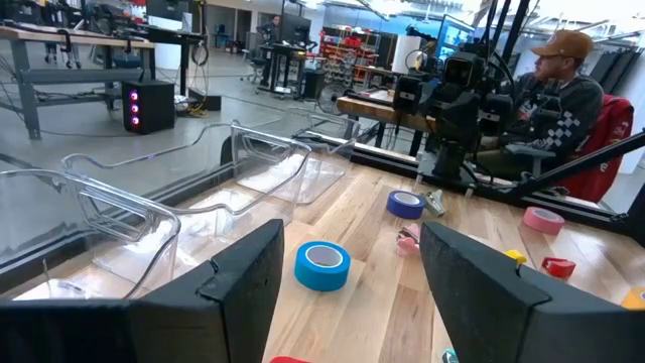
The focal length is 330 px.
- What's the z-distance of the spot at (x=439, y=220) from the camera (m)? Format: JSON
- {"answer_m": 0.57}
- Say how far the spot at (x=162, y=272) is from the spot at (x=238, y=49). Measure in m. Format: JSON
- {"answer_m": 5.50}
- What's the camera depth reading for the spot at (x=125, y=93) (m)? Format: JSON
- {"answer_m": 3.35}
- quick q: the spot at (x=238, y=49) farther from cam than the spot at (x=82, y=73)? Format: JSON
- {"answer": true}
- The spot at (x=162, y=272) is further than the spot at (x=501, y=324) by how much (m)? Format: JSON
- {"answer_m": 0.18}
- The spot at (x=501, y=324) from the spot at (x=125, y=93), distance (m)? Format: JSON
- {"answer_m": 4.02}
